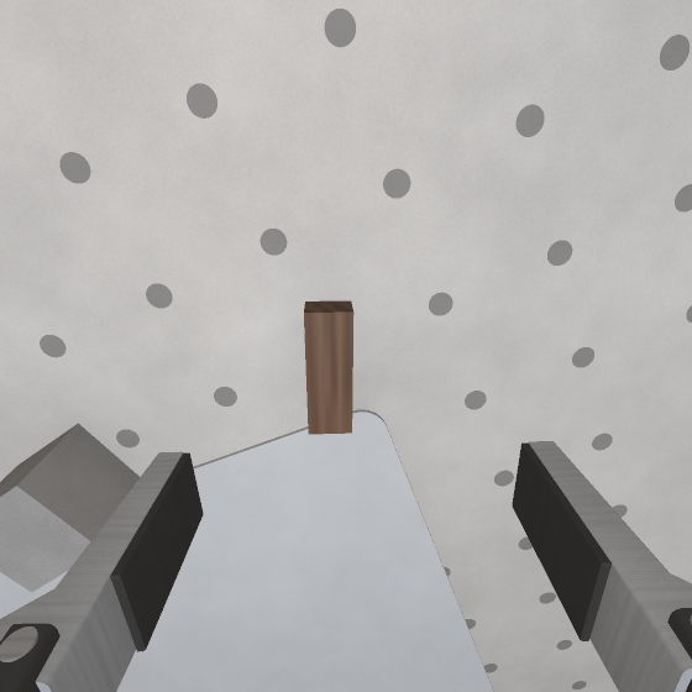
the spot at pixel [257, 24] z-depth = 13.2 centimetres.
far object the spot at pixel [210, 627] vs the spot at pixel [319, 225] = The spot at pixel [210, 627].
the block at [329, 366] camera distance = 16.3 centimetres.
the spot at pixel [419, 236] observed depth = 16.1 centimetres.
